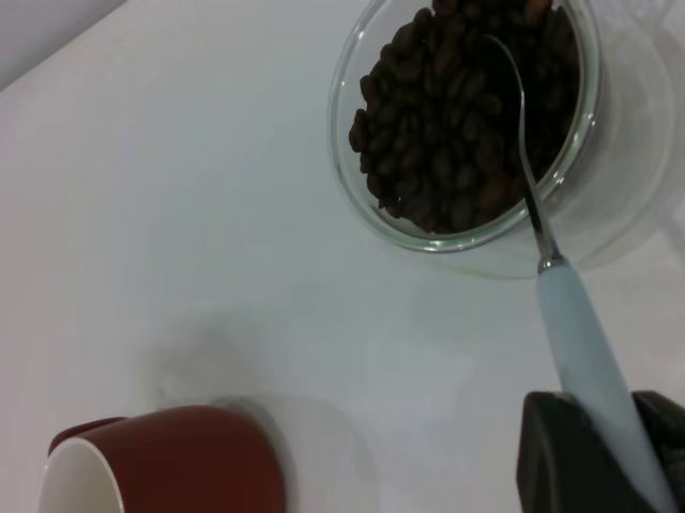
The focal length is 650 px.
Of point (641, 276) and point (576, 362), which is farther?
point (641, 276)

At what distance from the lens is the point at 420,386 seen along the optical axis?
0.909 ft

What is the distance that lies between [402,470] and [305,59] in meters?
0.21

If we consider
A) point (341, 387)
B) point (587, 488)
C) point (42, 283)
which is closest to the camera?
point (587, 488)

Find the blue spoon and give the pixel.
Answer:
[579, 353]

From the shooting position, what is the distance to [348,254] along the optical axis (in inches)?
12.11

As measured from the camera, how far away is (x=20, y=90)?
555 millimetres

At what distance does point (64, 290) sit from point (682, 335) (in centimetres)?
41.2

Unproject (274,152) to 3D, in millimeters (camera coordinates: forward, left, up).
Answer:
(346, 33, 59)

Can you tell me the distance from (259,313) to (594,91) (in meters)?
0.22

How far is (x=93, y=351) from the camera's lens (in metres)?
0.45

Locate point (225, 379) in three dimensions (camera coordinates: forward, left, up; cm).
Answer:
(35.9, 6.1, -6.5)

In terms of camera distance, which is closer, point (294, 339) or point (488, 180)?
point (488, 180)

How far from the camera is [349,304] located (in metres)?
0.30

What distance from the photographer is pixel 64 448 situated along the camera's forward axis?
292 millimetres

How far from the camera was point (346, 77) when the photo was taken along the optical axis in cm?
21.5

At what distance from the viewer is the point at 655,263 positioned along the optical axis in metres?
0.22

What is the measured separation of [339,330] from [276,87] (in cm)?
13.6
